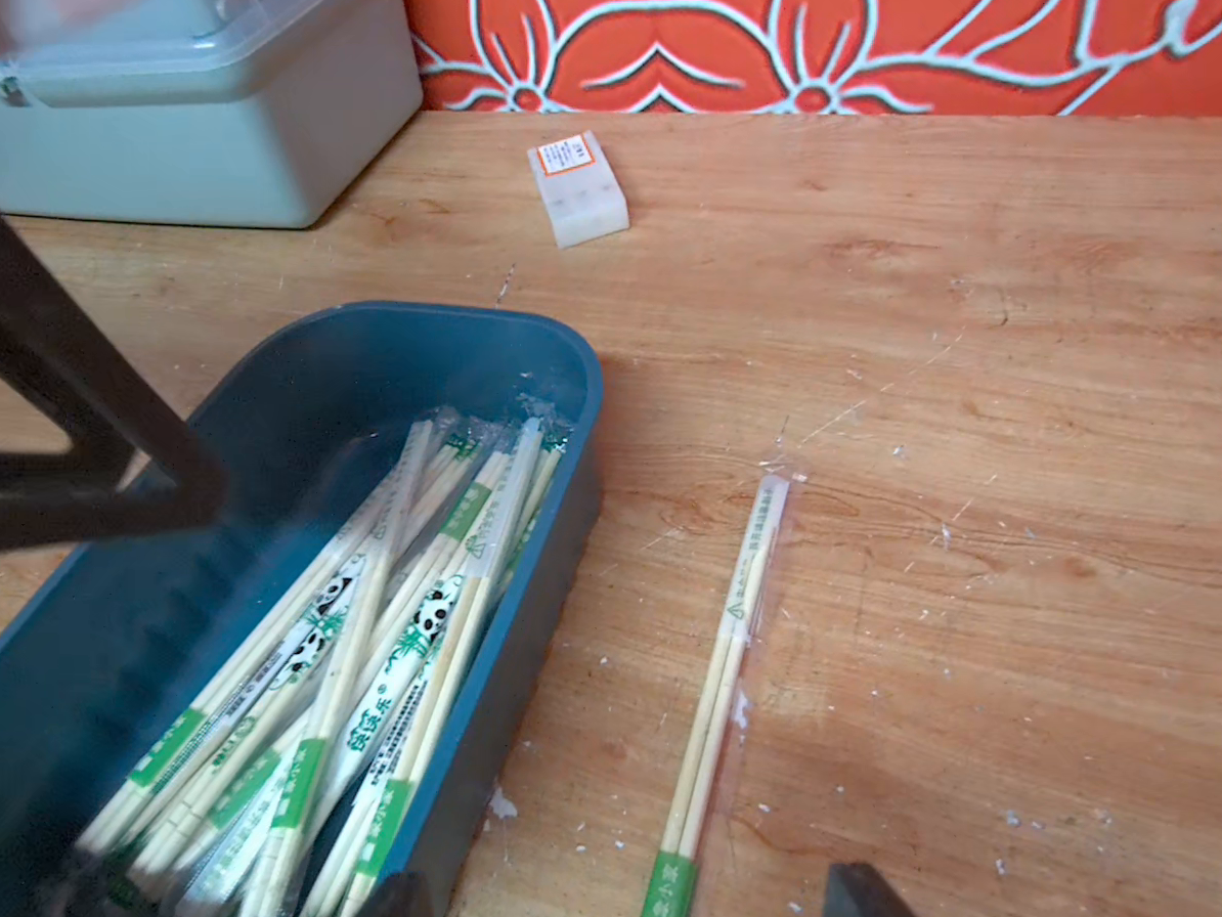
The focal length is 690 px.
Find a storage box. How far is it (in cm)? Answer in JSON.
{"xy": [105, 657], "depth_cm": 24.8}
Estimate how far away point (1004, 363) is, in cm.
32.3
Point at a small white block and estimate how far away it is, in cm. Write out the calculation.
Position in the image: (582, 197)
Edge pixels: (542, 201), (614, 176)
Size in pixels = sqrt((614 - 542)**2 + (201 - 176)**2) = 76 px
Actual size ~ 4.8 cm
Depth = focal length * actual size / size in pixels = 690 * 4.8 / 76 = 43.6 cm
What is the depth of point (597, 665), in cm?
26.0
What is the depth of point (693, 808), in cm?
22.4
